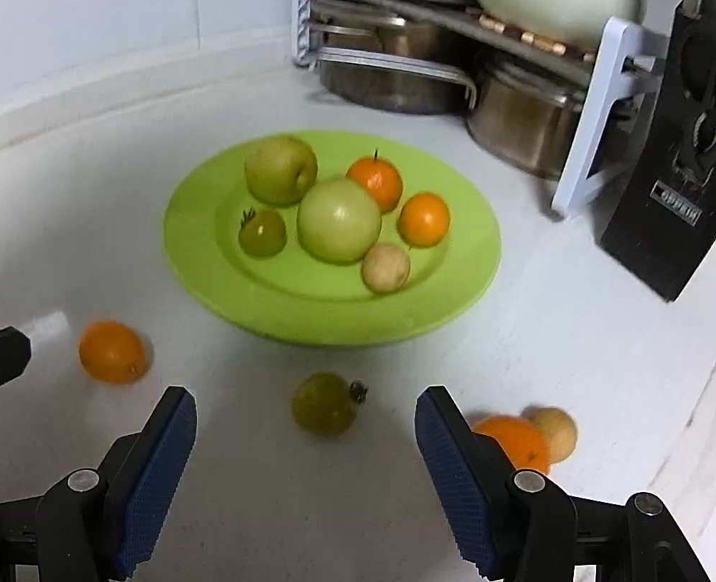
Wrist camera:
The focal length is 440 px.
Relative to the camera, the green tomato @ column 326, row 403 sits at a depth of 7.0 inches.
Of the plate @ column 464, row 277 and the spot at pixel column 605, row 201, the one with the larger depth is the spot at pixel column 605, row 201.
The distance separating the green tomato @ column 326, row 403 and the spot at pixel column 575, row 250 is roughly 9.2 inches.
